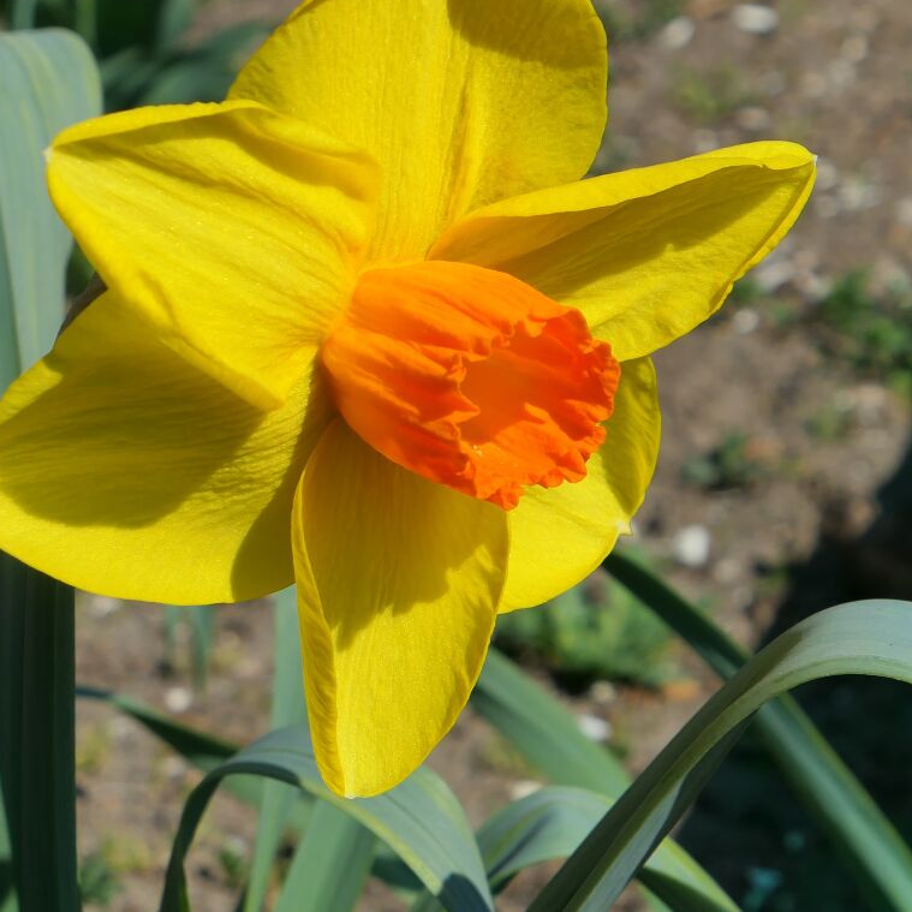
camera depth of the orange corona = 24.7 cm
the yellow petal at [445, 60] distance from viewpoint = 25.1 cm
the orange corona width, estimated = 2.8 cm
